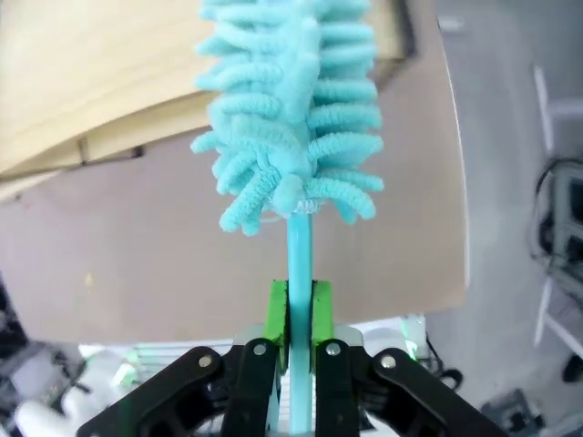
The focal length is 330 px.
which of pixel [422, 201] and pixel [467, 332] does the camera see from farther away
Pixel [467, 332].
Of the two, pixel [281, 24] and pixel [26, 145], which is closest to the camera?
Pixel [281, 24].
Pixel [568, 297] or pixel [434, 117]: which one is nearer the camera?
Pixel [434, 117].
